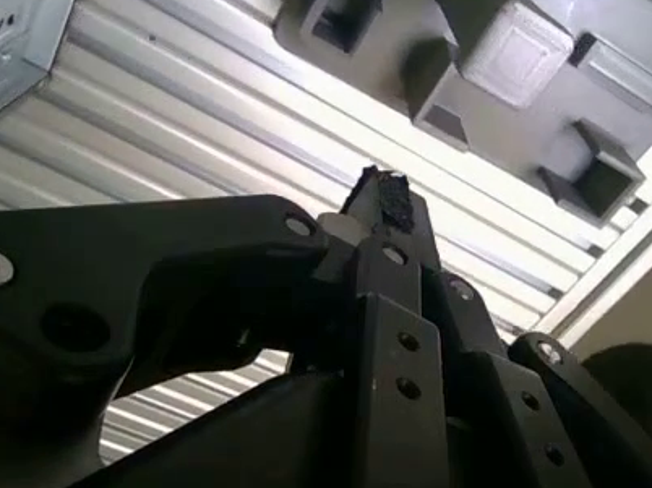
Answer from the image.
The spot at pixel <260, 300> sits 11 cm from the camera.
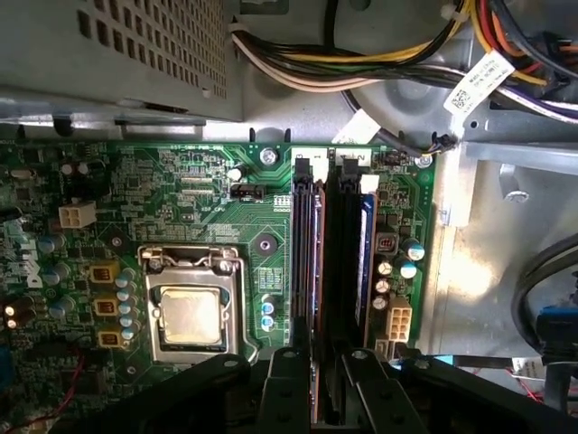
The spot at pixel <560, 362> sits 17 cm from the camera.
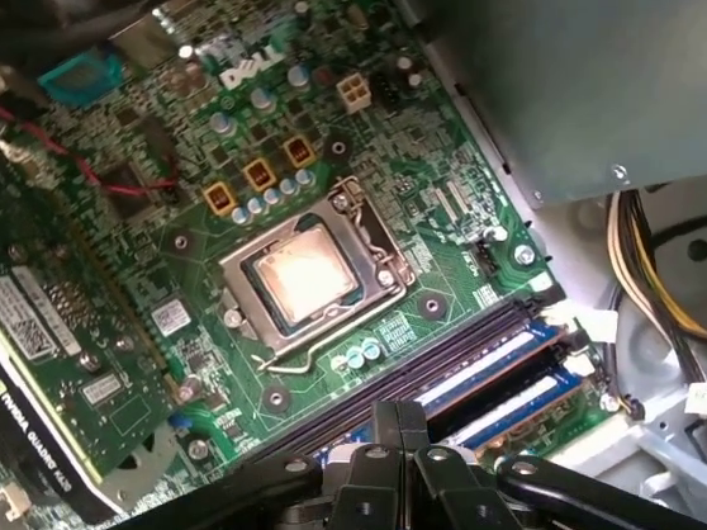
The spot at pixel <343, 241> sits 20 cm from the camera.
